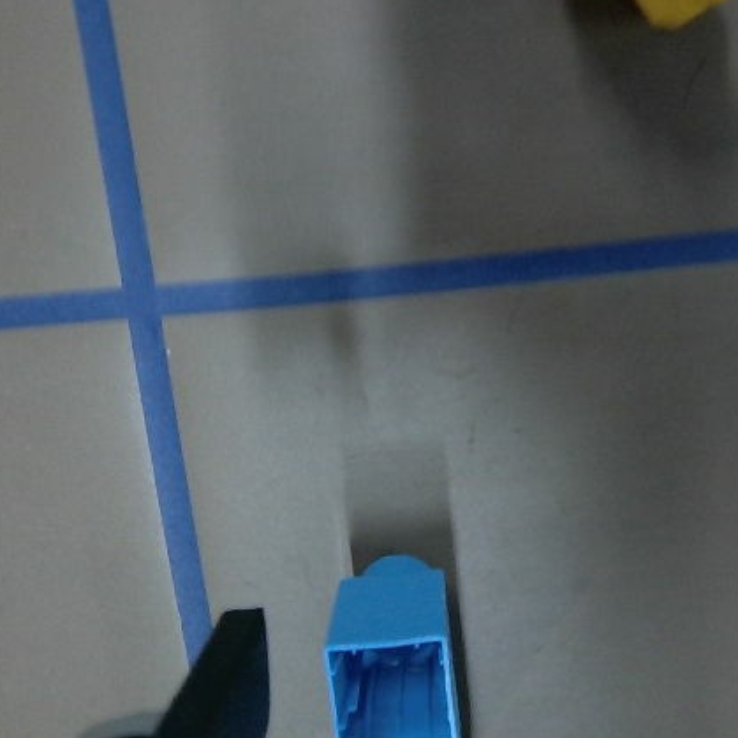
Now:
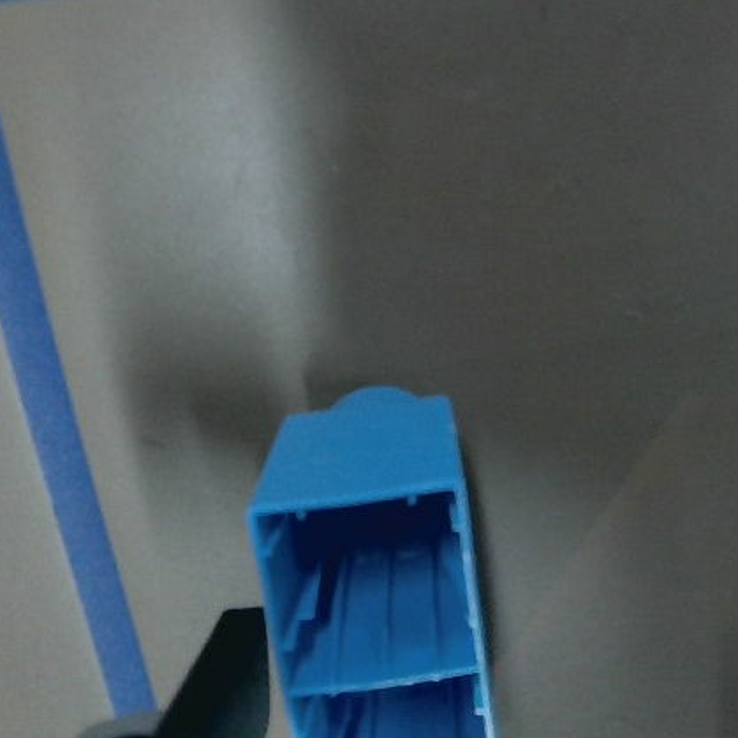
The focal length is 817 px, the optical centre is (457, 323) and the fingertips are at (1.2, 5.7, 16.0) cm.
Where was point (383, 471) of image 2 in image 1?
[397, 622]
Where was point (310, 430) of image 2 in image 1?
[356, 591]
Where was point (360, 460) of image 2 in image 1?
[384, 613]
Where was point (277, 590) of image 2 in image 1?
[337, 694]
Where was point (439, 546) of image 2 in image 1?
[433, 668]
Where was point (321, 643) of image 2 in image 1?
[360, 726]
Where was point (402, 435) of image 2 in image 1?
[411, 595]
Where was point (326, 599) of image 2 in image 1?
[363, 698]
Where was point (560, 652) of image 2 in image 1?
[516, 735]
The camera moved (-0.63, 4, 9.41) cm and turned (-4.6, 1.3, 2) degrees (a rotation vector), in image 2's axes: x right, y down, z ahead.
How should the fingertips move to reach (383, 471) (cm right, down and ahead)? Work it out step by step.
Match in image 1: (397, 622)
Lens distortion: small
Without the rotation = (397, 622) rotated by (4.6, -1.3, -2) degrees = (389, 552)
Shift in y = 552 - 471 = 81 px
Pixels from centre = 552 - 323 = 229 px
Depth = (focal length · move down - pixels from centre · move ahead) / shift = (817 · 4 - 229 · 9.41) / 81 = (3268 - 2154.89) / 81 = 1113.11 / 81 = 13.7 cm
Right of the camera = (x - centre x) · depth / focal length = (383 - 457) · 13.7 / 817 = -1.2 cm
Down from the camera = (y - centre y) · depth / focal length = (471 - 323) · 13.7 / 817 = 2.5 cm
Offset = (right, down, depth) - fingertips = (-1.2, 2.5, 13.7) - (1.2, 5.7, 16.0) = (-2.4, -3.2, -2.3) cm
Between the fingers? no
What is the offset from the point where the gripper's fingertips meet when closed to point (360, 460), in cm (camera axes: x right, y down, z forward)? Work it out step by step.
Match in image 1: (384, 613)
Lens distortion: small
Without the rotation = (384, 613) rotated by (4.6, -1.3, -2) degrees = (376, 544)
Shift in y = 544 - 460 = 84 px
Pixels from centre = 544 - 323 = 221 px
Depth = (focal length · move down - pixels from centre · move ahead) / shift = (817 · 4 - 221 · 9.41) / 84 = (3268 - 2079.61) / 84 = 1188.39 / 84 = 14.1 cm
Right of the camera = (x - centre x) · depth / focal length = (360 - 457) · 14.1 / 817 = -1.7 cm
Down from the camera = (y - centre y) · depth / focal length = (460 - 323) · 14.1 / 817 = 2.4 cm
Offset = (right, down, depth) - fingertips = (-1.7, 2.4, 14.1) - (1.2, 5.7, 16.0) = (-2.9, -3.3, -1.9) cm
Between the fingers? no
